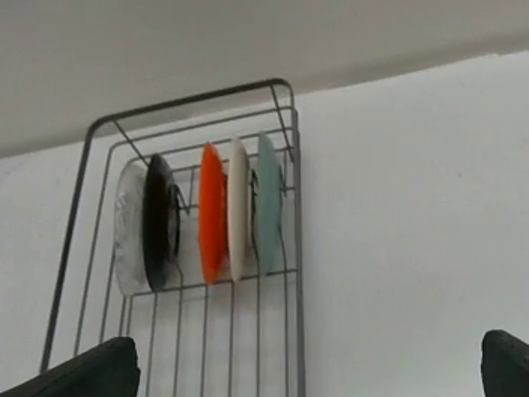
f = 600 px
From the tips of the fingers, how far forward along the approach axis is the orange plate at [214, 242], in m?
0.307

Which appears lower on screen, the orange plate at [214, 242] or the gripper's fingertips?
the gripper's fingertips

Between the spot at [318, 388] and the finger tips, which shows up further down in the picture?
the spot at [318, 388]

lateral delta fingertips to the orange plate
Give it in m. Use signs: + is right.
-0.104

